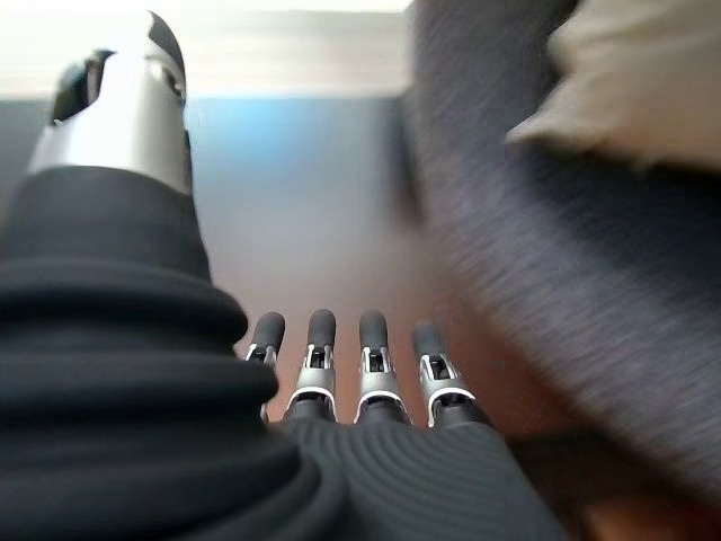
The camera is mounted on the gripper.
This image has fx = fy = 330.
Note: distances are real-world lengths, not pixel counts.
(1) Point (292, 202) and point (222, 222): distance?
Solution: 108 mm
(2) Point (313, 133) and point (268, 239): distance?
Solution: 175 mm
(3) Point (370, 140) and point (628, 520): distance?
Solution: 837 mm
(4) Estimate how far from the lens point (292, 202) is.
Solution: 509 mm
